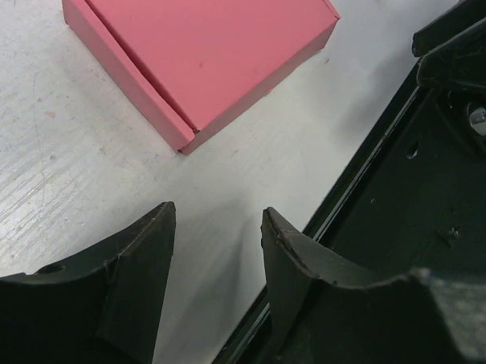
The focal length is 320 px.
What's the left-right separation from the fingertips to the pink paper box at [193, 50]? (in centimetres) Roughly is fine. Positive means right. -1
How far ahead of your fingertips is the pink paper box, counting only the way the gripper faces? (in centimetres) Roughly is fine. 5
